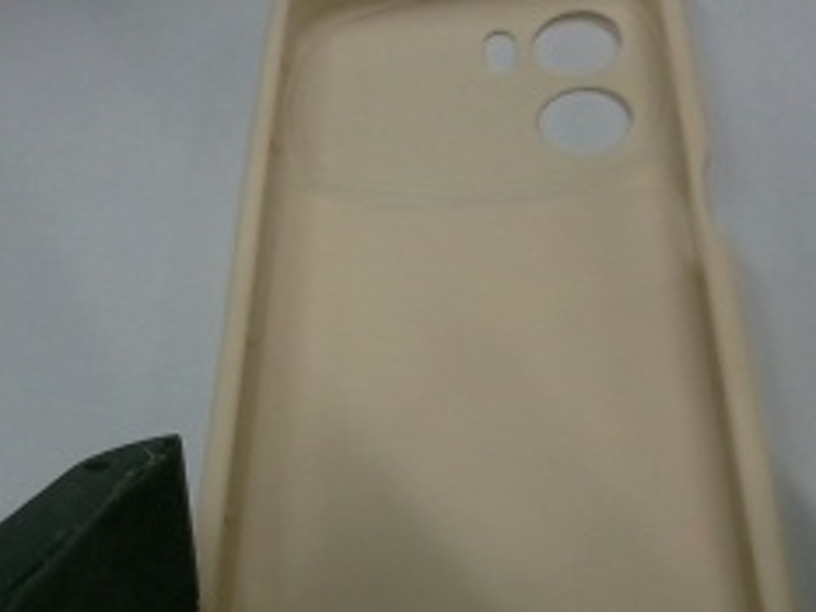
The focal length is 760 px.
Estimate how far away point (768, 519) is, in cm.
10.8
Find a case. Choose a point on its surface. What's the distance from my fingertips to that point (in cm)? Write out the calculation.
Where the fingertips would meet: at (520, 463), depth ≈ 11.2 cm
Case: at (492, 473), depth ≈ 11.8 cm
Ahead = object depth − fingertip depth = 11.8 − 11.2 = 0.6 cm
Right of the fingertips ≈ -0.4 cm
Down from the fingertips ≈ 0.2 cm
Straight-line distance = √(ahead² + right² + down²) = √(0.6² + (-0.4)² + 0.2²) = 0.7 cm
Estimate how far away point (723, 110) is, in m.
0.144
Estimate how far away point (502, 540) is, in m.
0.113
